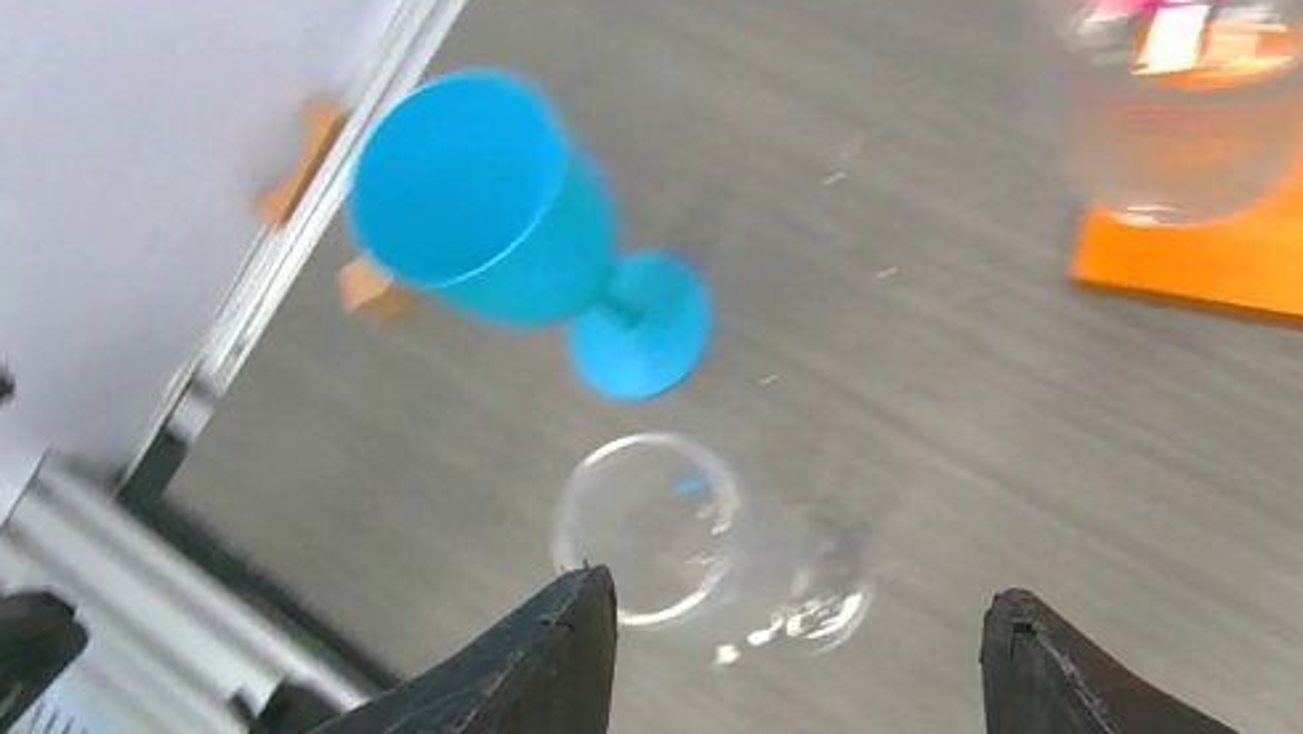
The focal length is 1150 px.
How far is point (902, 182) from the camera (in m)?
0.540
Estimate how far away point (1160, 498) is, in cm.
48.4
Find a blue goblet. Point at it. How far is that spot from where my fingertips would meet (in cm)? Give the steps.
Where the fingertips would meet: at (791, 612), depth ≈ 14.9 cm
Blue goblet: at (482, 198), depth ≈ 46.2 cm
Forward = object depth − fingertip depth = 46.2 − 14.9 = 31.3 cm
Right of the fingertips ≈ -13.1 cm
Down from the fingertips ≈ -13.1 cm
Distance = √(forward² + right² + down²) = √(31.3² + (-13.1)² + (-13.1)²) = 36.4 cm
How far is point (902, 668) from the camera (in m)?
0.499
